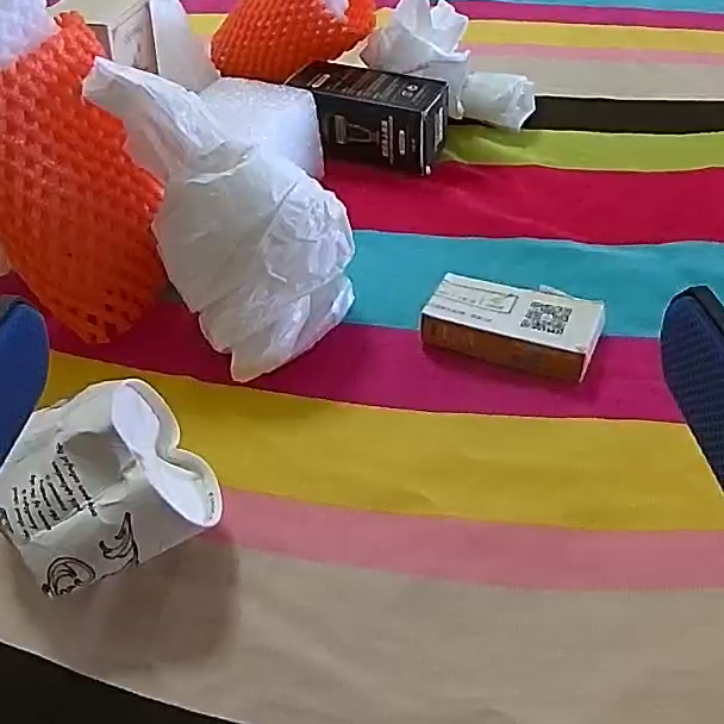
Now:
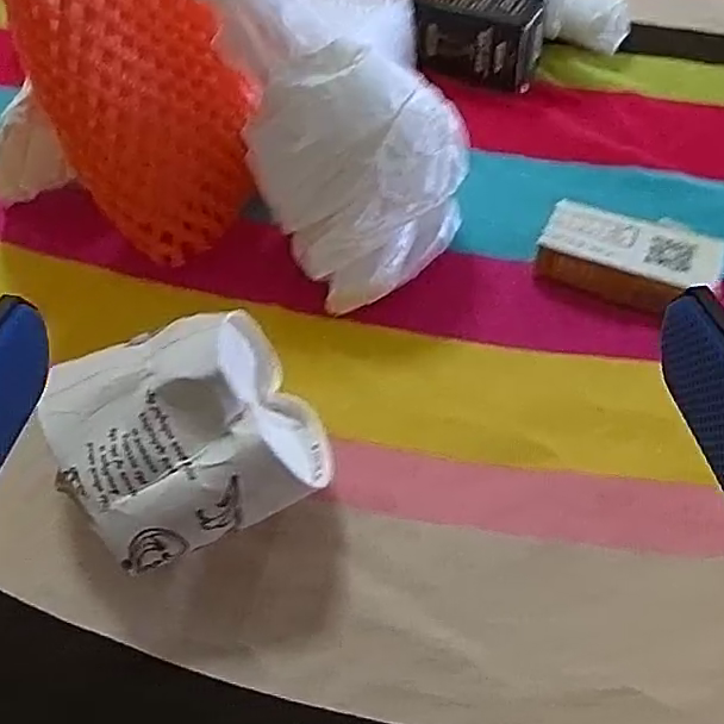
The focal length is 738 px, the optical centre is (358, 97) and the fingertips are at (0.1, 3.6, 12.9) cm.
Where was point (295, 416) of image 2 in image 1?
[193, 469]
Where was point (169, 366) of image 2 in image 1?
[75, 423]
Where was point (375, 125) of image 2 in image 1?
[259, 217]
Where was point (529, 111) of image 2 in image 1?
[431, 190]
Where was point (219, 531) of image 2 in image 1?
[120, 561]
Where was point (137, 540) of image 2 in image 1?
[53, 566]
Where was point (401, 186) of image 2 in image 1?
[286, 269]
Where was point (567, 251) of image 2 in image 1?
[449, 320]
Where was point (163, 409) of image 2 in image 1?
[70, 458]
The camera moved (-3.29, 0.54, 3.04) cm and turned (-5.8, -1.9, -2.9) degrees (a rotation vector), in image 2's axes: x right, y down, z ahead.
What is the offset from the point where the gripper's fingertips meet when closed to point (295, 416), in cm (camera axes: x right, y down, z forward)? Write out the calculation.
Same point in image 1: (193, 469)
Lens distortion: too large to triangulate
Depth by eye ≈ 17.7 cm
Right of the camera ≈ -1.6 cm
Down from the camera ≈ 8.2 cm
Offset = (right, down, depth) - fingertips = (-1.6, 8.2, 17.7) - (0.1, 3.6, 12.9) = (-1.7, 4.6, 4.8) cm
Between the fingers? no
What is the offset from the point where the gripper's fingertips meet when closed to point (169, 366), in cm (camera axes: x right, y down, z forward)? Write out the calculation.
Same point in image 1: (75, 423)
Lens distortion: too large to triangulate
Depth by eye ≈ 16.1 cm
Right of the camera ≈ -4.4 cm
Down from the camera ≈ 6.3 cm
Offset = (right, down, depth) - fingertips = (-4.4, 6.3, 16.1) - (0.1, 3.6, 12.9) = (-4.5, 2.7, 3.2) cm
Between the fingers? no
